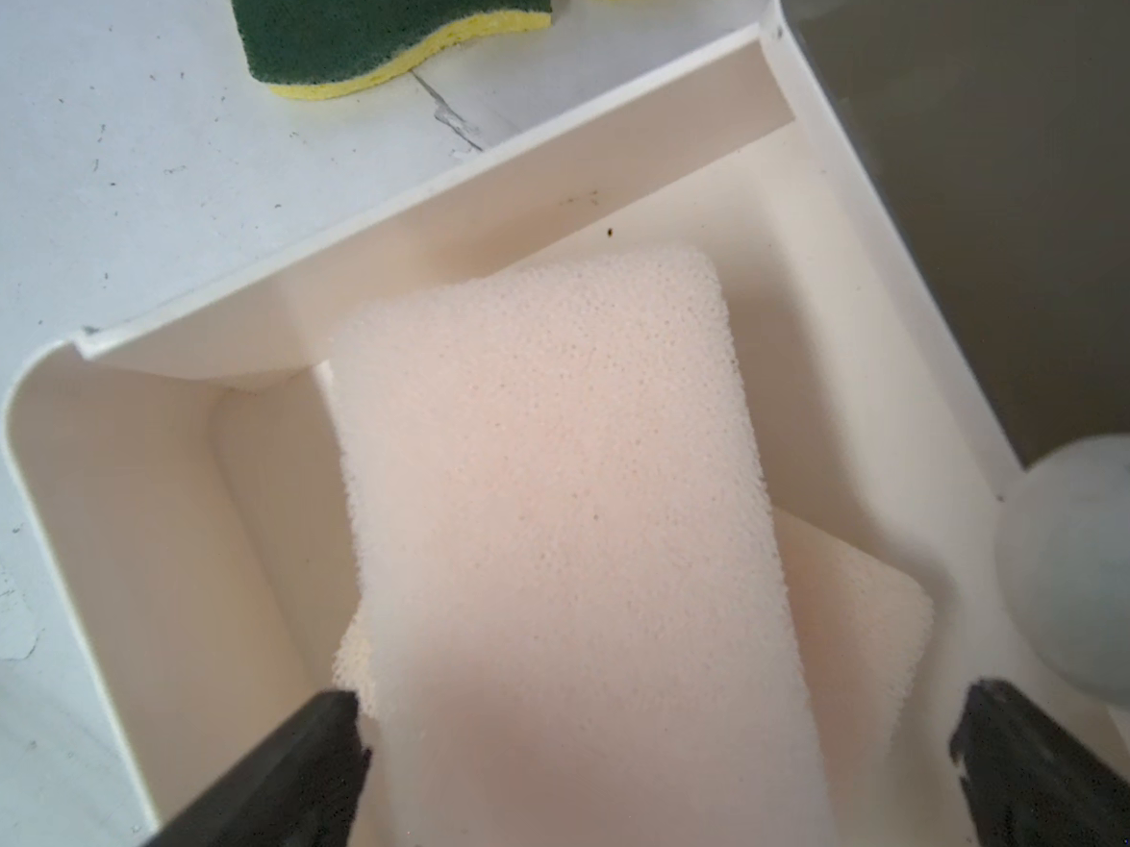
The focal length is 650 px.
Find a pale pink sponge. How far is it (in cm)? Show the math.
Position in the image: (601, 748)
Edge pixels: (371, 650), (783, 578)
Apparent size = √((783 − 371)² + (650 − 578)²) = 418 px
Real size ≈ 7.1 cm
Distance = focal length × real size ÷ apparent size = 650 × 7.1 ÷ 418 = 11.0 cm
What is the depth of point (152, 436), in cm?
13.4
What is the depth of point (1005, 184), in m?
0.086
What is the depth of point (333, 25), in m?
0.233
